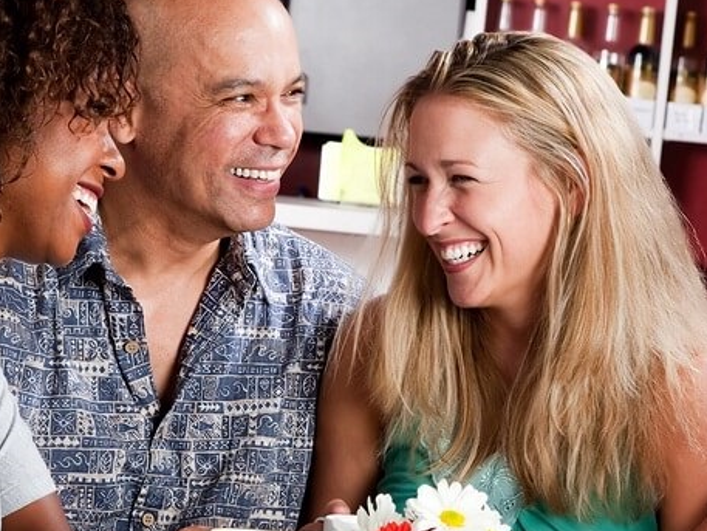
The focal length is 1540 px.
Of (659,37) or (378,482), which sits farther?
(659,37)

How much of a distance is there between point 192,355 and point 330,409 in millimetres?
202

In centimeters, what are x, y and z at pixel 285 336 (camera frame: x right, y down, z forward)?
(-10, 10, 217)

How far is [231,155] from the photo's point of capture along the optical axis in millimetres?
2156

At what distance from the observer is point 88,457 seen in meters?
2.02

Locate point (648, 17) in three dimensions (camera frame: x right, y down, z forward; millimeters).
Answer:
(1205, -1009, 6271)

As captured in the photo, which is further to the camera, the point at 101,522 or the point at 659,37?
the point at 659,37

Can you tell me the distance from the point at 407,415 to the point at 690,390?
0.37m

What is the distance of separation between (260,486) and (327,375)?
0.18 metres

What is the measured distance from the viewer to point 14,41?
4.69ft

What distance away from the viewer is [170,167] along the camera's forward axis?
216 centimetres

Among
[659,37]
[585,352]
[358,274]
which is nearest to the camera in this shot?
[585,352]

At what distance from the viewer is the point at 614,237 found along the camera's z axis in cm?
203

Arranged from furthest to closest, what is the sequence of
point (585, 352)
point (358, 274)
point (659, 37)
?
point (659, 37) → point (358, 274) → point (585, 352)

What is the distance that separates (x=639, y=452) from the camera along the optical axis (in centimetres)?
191

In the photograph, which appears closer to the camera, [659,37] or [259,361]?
[259,361]

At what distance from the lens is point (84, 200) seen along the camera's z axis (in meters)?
1.58

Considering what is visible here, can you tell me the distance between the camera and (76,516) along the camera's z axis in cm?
202

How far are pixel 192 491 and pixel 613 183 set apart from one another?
70cm

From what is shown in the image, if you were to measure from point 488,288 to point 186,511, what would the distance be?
0.50 metres

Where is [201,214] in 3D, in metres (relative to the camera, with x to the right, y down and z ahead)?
(-0.21, -0.07, 2.12)

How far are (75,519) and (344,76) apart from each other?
4.77 m

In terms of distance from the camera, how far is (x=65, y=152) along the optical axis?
58.8 inches
